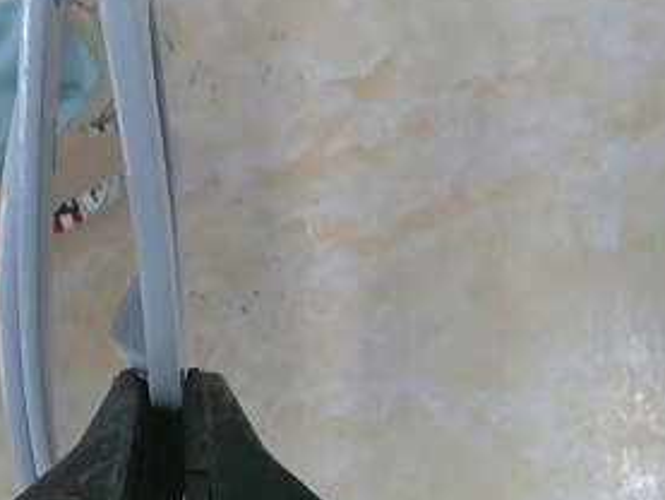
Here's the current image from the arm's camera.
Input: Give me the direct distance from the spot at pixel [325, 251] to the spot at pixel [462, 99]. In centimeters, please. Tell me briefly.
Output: approx 7.6 centimetres
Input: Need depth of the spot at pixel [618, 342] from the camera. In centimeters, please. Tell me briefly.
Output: Looks like 34.8 centimetres.
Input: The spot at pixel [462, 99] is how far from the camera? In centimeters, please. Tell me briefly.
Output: The camera is 36.1 centimetres from the spot at pixel [462, 99].
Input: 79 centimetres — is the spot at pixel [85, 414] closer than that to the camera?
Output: yes
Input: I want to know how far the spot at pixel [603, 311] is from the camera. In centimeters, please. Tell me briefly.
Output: 35.0 centimetres from the camera.
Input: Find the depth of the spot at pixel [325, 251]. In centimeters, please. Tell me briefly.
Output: 36.2 centimetres or so.
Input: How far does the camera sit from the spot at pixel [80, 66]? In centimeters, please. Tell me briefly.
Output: 35.9 centimetres, roughly.
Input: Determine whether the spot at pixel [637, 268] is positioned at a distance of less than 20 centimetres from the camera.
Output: no
